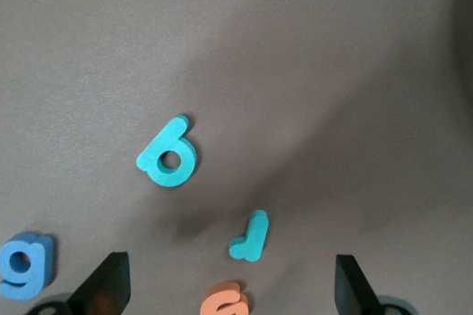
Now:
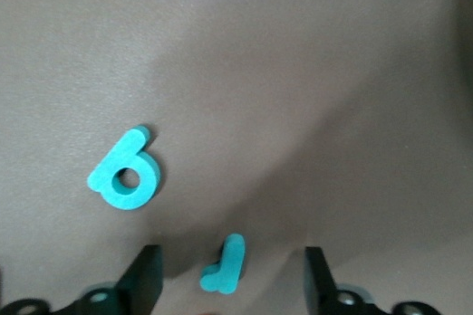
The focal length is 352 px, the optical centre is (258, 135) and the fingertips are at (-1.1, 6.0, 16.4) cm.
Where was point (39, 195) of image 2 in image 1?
[93, 174]
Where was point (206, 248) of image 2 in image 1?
[234, 222]
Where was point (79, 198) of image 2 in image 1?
[126, 177]
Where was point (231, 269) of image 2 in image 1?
[256, 240]
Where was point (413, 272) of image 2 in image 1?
[414, 247]
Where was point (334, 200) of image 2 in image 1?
[345, 182]
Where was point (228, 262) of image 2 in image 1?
[253, 235]
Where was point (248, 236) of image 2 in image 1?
[271, 212]
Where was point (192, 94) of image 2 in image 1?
[225, 88]
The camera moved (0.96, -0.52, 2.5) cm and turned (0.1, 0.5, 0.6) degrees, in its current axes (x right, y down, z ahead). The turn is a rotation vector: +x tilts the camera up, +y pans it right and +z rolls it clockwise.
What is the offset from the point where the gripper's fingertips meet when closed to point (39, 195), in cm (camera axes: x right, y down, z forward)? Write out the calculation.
Match in image 1: (93, 174)
Lens distortion: small
Corrected for the turn = (93, 174) rotated by (-0.1, -0.5, -0.6) degrees = (90, 177)
Parallax in x = 90 - 39 = 51 px
Pixels from centre = 90 - 258 = -168 px
Depth = (focal length * move right - pixels from centre * move ahead) / parallax = (352 * 0.96 - (-168) * 2.5) / 51 = (337.92 - (-420)) / 51 = 757.92 / 51 = 14.9 cm
Right of the camera = (x - centre x) * depth / focal length = (39 - 258) * 14.9 / 352 = -9.3 cm
Down from the camera = (y - centre y) * depth / focal length = (195 - 135) * 14.9 / 352 = 2.5 cm
From the fingertips = (right, down, depth) - fingertips = (-9.3, 2.5, 14.9) - (-1.1, 6.0, 16.4) = (-8.2, -3.5, -1.5) cm
Between the fingers? no
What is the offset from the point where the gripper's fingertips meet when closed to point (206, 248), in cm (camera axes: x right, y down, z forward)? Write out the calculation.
Match in image 1: (234, 222)
Lens distortion: small
Corrected for the turn = (234, 222) rotated by (-0.1, -0.5, -0.6) degrees = (232, 223)
Parallax in x = 232 - 206 = 26 px
Pixels from centre = 232 - 258 = -26 px
Depth = (focal length * move right - pixels from centre * move ahead) / parallax = (352 * 0.96 - (-26) * 2.5) / 26 = (337.92 - (-65)) / 26 = 402.92 / 26 = 15.5 cm
Right of the camera = (x - centre x) * depth / focal length = (206 - 258) * 15.5 / 352 = -2.3 cm
Down from the camera = (y - centre y) * depth / focal length = (248 - 135) * 15.5 / 352 = 5.0 cm
From the fingertips = (right, down, depth) - fingertips = (-2.3, 5.0, 15.5) - (-1.1, 6.0, 16.4) = (-1.2, -1.0, -0.9) cm
Between the fingers? maybe
